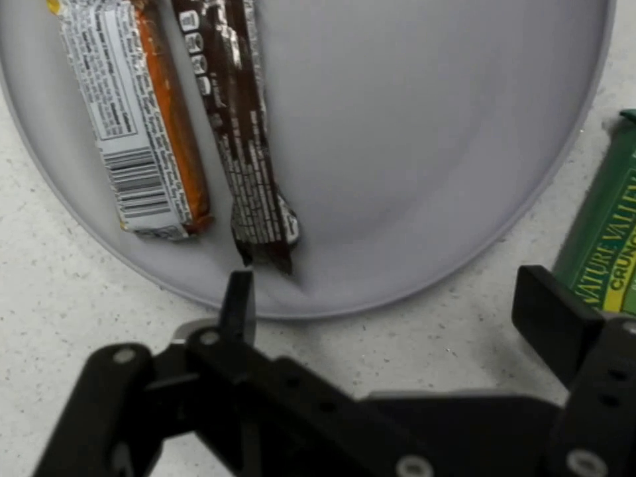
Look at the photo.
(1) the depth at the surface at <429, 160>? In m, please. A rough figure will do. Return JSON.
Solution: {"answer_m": 0.23}
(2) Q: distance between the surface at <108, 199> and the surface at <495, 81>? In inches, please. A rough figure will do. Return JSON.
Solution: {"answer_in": 8}
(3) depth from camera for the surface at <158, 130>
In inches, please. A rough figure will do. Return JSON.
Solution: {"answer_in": 8}
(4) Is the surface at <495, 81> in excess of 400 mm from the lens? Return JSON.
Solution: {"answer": false}
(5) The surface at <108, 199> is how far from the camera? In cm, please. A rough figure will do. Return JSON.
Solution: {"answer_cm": 24}
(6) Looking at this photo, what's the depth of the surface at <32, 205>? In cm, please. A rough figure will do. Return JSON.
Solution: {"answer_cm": 26}
